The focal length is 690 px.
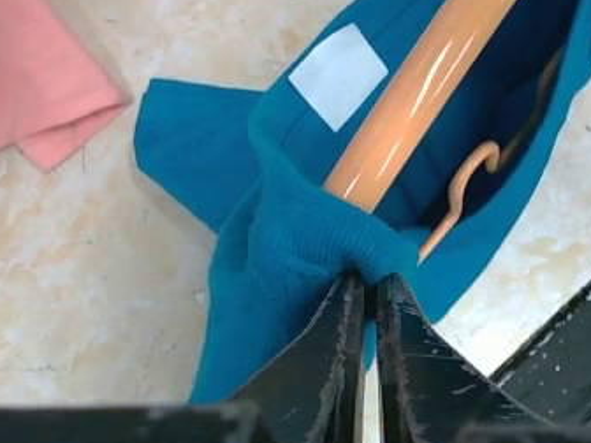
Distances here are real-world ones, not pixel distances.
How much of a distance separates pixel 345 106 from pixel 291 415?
0.388ft

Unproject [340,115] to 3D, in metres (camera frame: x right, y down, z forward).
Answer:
(0.012, -0.029, 0.183)

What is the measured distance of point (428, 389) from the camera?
85 millimetres

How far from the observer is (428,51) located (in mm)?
136

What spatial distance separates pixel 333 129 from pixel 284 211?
0.179ft

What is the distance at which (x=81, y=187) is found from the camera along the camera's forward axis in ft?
1.549

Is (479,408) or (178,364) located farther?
(178,364)

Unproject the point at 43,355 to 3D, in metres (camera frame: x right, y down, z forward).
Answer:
(-0.155, 0.083, 0.446)

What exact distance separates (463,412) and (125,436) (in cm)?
5.0

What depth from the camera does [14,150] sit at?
47.4cm

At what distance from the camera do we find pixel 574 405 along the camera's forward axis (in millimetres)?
462

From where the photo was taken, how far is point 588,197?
0.500 metres

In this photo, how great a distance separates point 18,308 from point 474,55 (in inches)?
15.24

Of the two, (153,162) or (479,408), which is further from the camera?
(153,162)

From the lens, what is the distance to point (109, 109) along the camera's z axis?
48.0cm

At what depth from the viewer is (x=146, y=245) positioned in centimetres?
46.7

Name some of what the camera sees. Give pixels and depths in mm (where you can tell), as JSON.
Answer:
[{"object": "t-shirt", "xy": [203, 159], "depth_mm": 466}, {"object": "hanger", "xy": [475, 27]}, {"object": "white neck label", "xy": [338, 76], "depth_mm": 181}]

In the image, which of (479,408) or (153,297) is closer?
(479,408)
